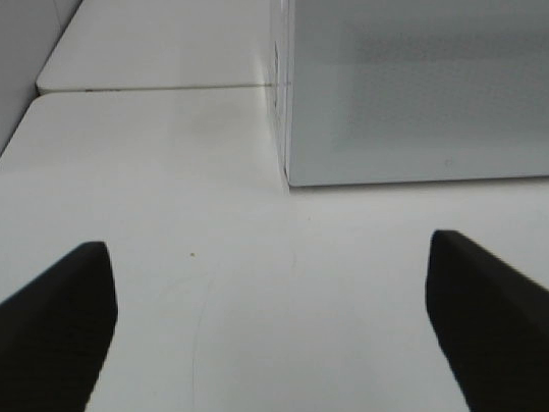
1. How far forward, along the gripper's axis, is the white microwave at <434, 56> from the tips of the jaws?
Something like 0.367 m.
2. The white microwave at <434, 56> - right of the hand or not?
Yes.
